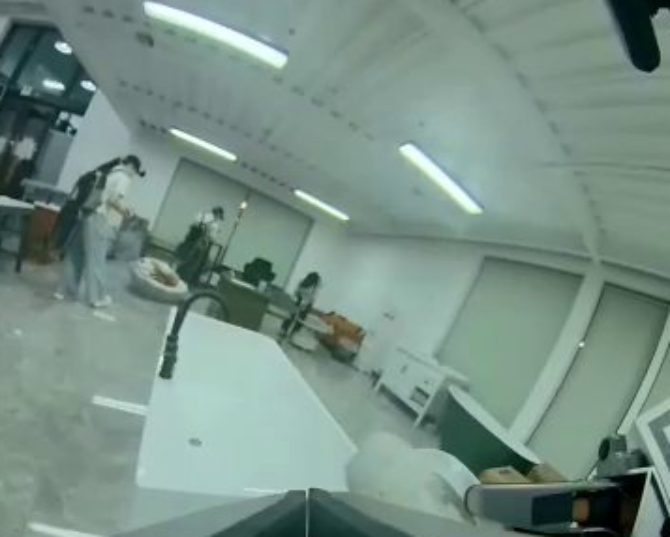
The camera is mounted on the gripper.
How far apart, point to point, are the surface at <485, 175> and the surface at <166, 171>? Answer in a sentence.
The 3D distance between the surface at <485, 175> and the surface at <166, 171> comes to 5710 millimetres.
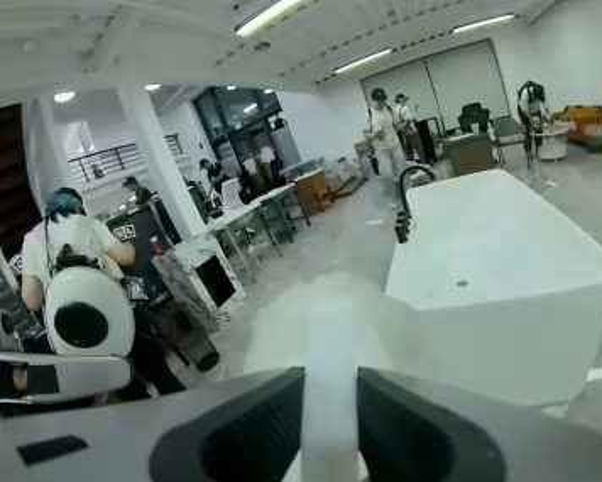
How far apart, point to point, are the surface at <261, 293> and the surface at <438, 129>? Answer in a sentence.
The 3D distance between the surface at <261, 293> and the surface at <438, 129> comes to 5549 millimetres.
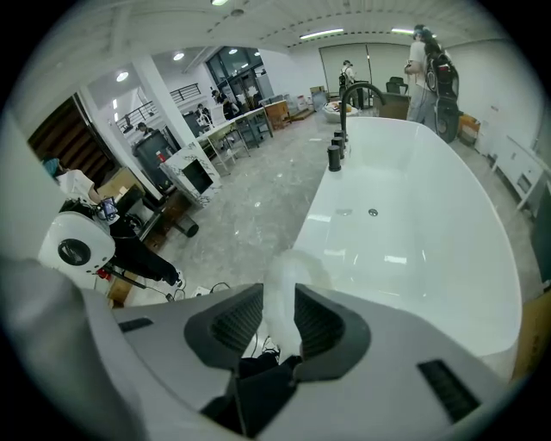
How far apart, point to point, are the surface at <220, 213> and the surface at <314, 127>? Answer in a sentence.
The 3D distance between the surface at <220, 213> and the surface at <314, 127> comes to 2956 millimetres.
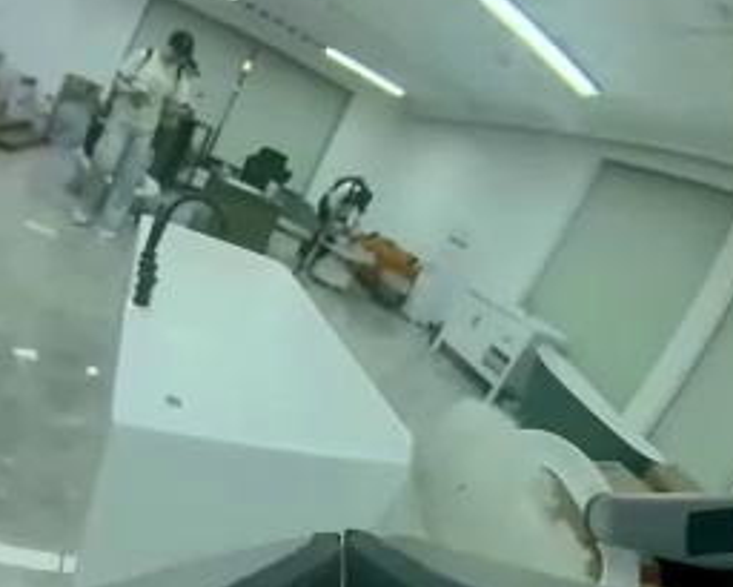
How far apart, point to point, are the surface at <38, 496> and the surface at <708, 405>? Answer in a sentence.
The 3D distance between the surface at <38, 496> and the surface at <708, 405> comes to 3966 millimetres.
